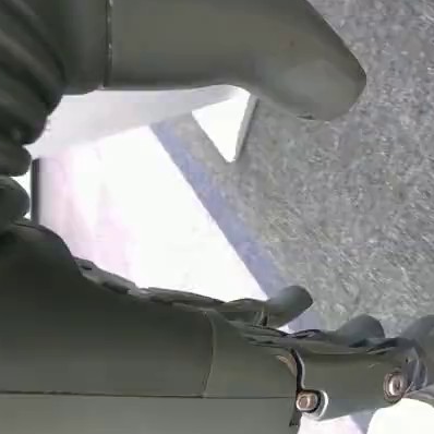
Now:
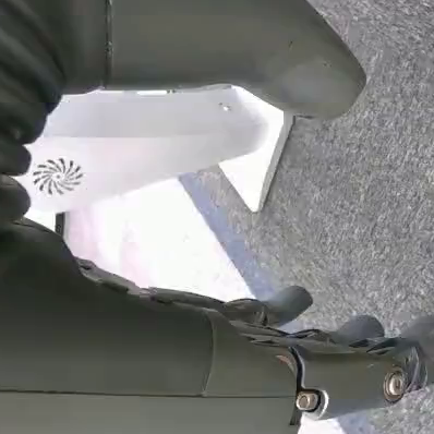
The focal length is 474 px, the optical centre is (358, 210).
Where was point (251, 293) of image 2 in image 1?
[230, 247]
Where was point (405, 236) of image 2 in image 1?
[378, 181]
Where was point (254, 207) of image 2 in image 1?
[230, 158]
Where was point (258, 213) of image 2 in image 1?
[234, 163]
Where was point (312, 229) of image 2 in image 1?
[287, 178]
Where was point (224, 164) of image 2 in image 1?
[197, 113]
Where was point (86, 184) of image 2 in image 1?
[54, 130]
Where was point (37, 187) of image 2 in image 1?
hidden
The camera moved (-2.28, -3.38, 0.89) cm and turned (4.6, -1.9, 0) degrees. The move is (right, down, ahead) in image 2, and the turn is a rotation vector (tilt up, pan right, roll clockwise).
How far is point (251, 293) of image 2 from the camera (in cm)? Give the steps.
In image 1: (230, 247)
Lens distortion: small
Corrected for the turn = (230, 247) rotated by (-4.6, 1.9, 0) degrees = (246, 285)
Parallax in y = 285 - 293 = -8 px, too small to triangulate
Estimated depth ≈ 149.5 cm
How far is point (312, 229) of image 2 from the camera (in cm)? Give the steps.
In image 1: (287, 178)
Lens distortion: small
Corrected for the turn = (287, 178) rotated by (-4.6, 1.9, 0) degrees = (303, 216)
Parallax in y = 216 - 229 = -13 px
Pixels from centre = 216 - 210 = 6 px
Depth = (focal length · move down - pixels from centre · move ahead) / parallax = (474 · (-3.38) - 6 · 0.89) / (-13) = (-1602.12 - 5.34) / (-13) = -1607.46 / (-13) = 123.7 cm
